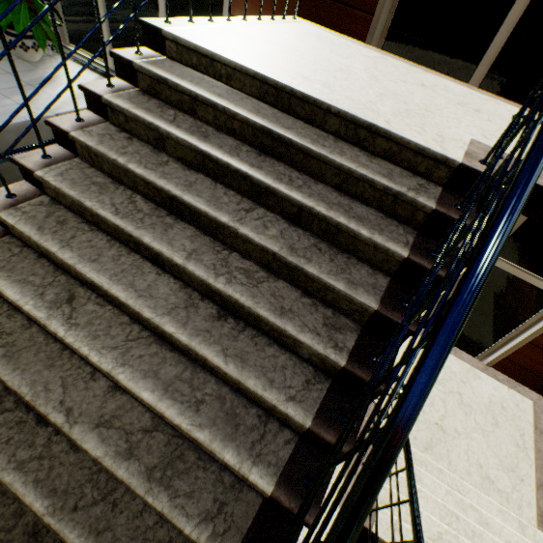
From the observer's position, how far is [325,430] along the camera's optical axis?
4.77 feet

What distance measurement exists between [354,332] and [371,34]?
12.2ft

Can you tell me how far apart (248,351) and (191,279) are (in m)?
0.55

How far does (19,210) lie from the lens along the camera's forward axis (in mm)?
2076

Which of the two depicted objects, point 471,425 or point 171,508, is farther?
point 471,425

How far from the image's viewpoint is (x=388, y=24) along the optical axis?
3639 millimetres

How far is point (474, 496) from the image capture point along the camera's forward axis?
357cm

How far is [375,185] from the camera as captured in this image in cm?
181

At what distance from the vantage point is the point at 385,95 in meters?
2.41

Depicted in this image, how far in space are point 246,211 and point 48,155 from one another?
144cm

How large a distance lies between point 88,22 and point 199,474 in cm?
771

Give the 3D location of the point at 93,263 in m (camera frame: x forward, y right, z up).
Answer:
(1.89, -1.05, 0.04)

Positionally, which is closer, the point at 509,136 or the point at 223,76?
the point at 509,136

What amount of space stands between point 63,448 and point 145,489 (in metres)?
0.56

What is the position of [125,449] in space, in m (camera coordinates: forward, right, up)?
(1.56, -0.74, -0.90)

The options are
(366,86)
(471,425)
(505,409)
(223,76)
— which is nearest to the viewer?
(223,76)

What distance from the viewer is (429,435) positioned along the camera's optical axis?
164 inches

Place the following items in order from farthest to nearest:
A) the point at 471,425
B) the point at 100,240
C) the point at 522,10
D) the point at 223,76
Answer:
1. the point at 471,425
2. the point at 522,10
3. the point at 223,76
4. the point at 100,240

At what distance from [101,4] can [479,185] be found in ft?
22.6

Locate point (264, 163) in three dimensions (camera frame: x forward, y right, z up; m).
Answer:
(2.03, -0.04, 0.69)

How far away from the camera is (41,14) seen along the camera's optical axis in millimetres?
1820

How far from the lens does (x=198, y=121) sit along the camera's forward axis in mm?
2252
